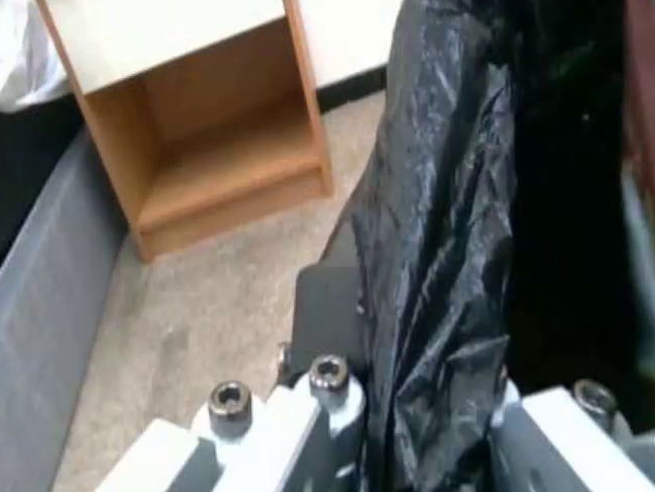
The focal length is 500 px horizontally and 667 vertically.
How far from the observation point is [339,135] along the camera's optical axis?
3.788ft

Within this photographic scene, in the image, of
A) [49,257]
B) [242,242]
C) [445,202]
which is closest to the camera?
[445,202]

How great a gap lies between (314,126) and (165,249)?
36.0 cm

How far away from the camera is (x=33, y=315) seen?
2.360 ft

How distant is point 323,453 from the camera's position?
0.293ft

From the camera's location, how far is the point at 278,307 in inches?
31.84

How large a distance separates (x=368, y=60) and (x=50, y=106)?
70.4 cm

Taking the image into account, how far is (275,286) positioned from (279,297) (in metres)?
0.029

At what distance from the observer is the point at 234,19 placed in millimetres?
834

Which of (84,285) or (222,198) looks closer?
(84,285)

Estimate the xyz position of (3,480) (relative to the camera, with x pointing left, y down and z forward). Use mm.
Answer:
(395, 214, 594)

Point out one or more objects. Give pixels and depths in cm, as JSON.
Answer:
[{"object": "black liner", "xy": [443, 227], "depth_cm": 10.0}]

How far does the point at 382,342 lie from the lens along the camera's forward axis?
97 millimetres

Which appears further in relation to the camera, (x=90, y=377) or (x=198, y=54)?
(x=198, y=54)

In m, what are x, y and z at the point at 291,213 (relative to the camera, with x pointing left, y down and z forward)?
(0.072, -0.049, 0.984)

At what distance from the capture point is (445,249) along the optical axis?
0.323 ft

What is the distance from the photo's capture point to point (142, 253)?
39.02 inches

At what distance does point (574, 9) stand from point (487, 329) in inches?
3.04
